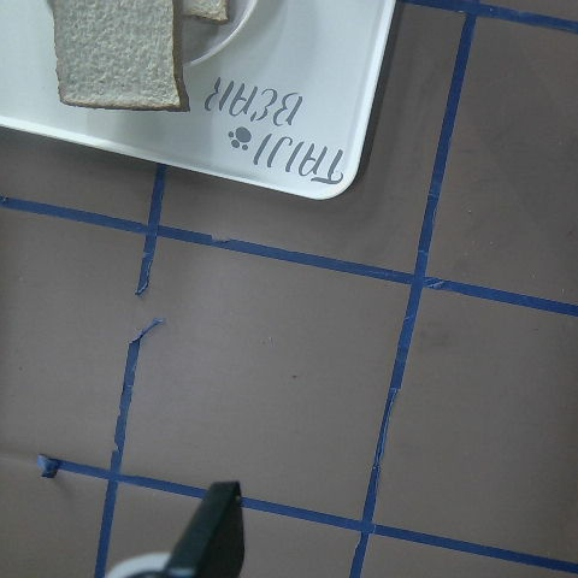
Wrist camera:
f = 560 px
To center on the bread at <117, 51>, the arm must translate left.
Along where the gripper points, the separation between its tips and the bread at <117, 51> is 29.3 centimeters.
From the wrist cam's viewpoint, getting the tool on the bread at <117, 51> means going up.
